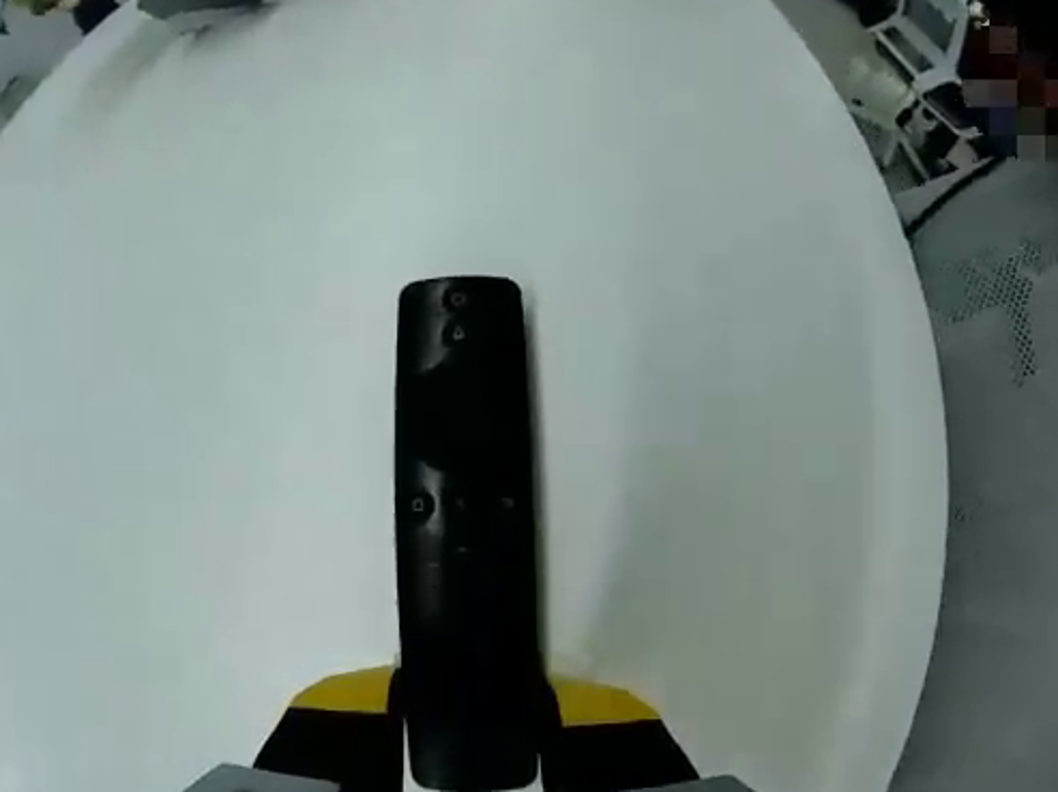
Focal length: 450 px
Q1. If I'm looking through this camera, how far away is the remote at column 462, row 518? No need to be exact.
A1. 4 inches

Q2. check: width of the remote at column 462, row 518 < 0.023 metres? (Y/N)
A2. N

